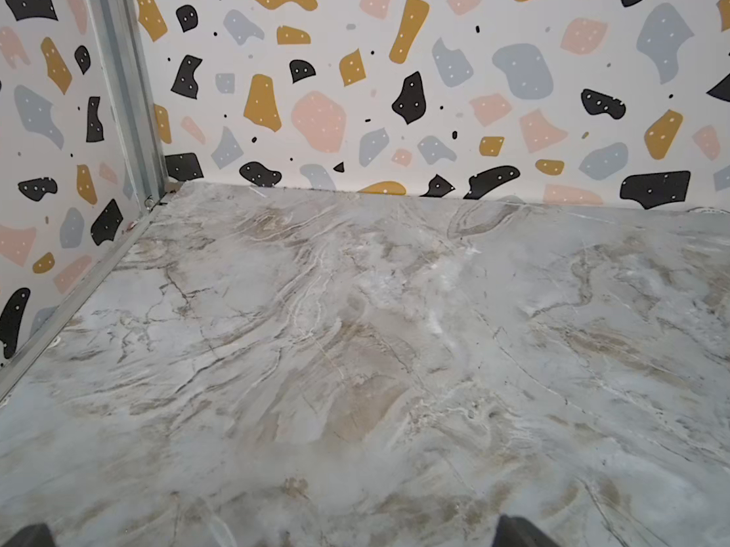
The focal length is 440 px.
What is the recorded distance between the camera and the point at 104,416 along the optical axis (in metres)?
0.231

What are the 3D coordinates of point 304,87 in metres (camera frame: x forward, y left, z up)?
(0.460, 0.067, 0.177)

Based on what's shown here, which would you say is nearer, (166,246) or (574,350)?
(574,350)

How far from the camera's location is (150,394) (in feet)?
0.811

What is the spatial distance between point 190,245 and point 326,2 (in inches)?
9.62

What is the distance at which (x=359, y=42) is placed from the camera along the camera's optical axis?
441mm

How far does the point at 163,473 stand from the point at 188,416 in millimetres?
35

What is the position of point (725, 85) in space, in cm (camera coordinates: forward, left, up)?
(46.2, -29.9, 14.9)

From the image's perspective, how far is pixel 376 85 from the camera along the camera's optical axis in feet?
1.511

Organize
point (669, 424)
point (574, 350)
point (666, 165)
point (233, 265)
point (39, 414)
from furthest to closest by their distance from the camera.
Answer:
point (666, 165) → point (233, 265) → point (574, 350) → point (669, 424) → point (39, 414)

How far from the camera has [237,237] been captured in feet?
1.292

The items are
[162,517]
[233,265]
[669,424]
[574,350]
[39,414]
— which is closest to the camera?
[162,517]

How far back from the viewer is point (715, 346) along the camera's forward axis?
328mm

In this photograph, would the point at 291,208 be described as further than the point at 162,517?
Yes

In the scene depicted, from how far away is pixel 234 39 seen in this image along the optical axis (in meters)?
0.436

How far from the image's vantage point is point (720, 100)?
1.536 feet

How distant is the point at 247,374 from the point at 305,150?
292 millimetres

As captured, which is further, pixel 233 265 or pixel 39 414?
pixel 233 265

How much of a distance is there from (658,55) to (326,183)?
12.12 inches

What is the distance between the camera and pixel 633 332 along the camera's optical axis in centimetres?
33.1

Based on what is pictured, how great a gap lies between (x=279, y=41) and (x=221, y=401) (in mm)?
340

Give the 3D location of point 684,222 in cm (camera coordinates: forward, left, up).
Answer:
(45.9, -27.2, 4.0)
